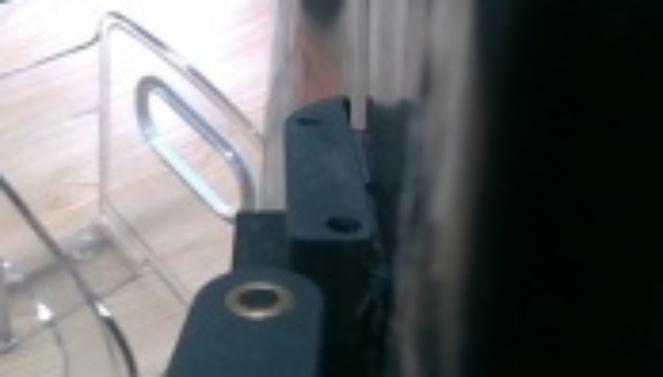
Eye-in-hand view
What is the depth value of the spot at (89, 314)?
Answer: Around 27.6 centimetres.
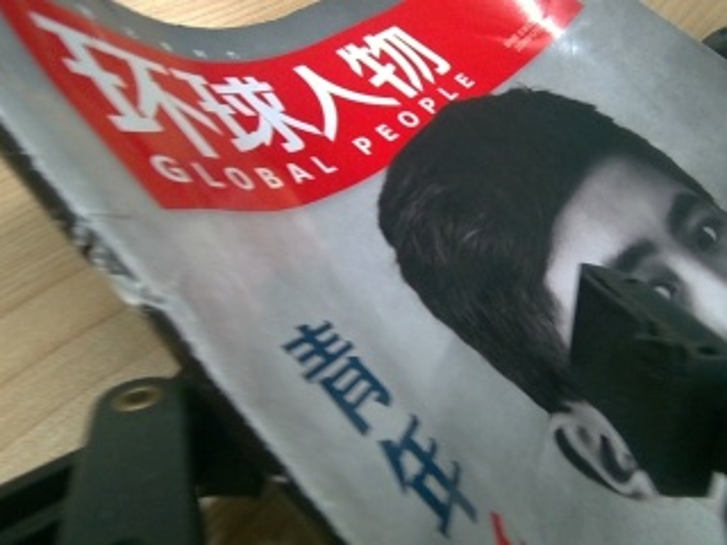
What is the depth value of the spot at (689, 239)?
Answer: Around 12.1 centimetres.
